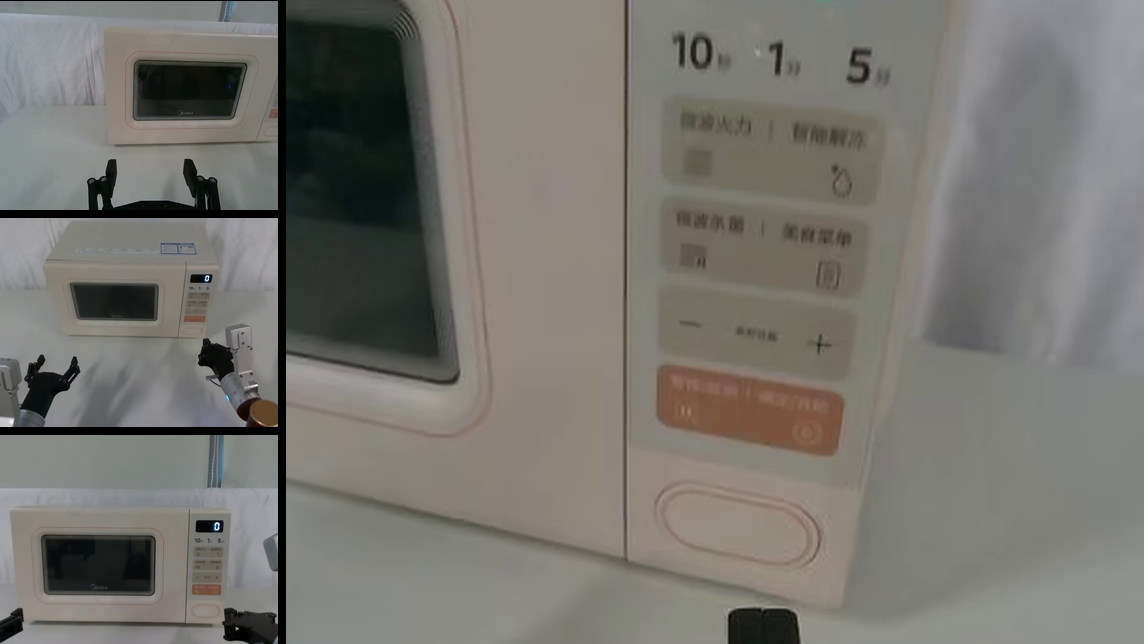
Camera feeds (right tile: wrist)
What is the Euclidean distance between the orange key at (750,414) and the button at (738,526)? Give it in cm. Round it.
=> Looks like 4 cm.
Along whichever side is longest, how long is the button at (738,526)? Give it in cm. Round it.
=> Maybe 6 cm.
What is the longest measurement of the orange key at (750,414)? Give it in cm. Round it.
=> I'd guess 6 cm.
